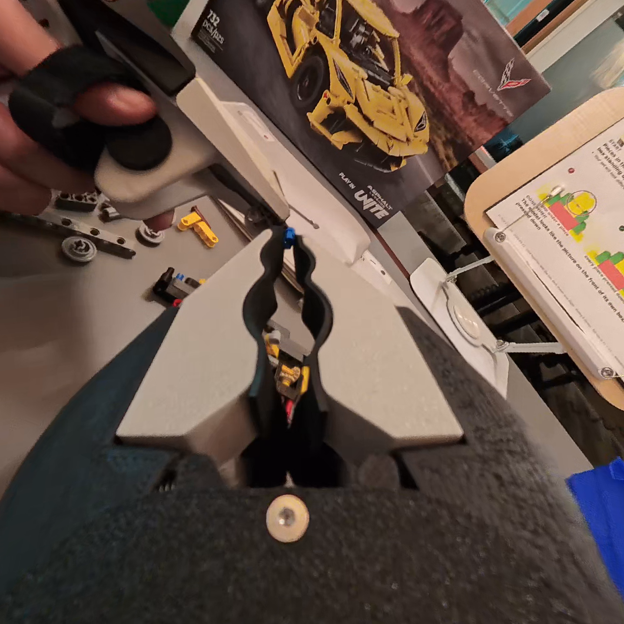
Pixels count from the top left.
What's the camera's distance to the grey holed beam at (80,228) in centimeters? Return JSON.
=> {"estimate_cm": 20.6}
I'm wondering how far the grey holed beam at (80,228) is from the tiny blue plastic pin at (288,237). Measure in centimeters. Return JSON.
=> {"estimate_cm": 15.4}
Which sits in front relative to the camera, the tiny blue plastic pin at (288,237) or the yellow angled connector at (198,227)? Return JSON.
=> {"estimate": "tiny blue plastic pin"}
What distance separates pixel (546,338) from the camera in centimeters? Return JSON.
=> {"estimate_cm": 235.5}
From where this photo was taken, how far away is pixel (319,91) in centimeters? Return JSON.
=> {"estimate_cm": 44.1}
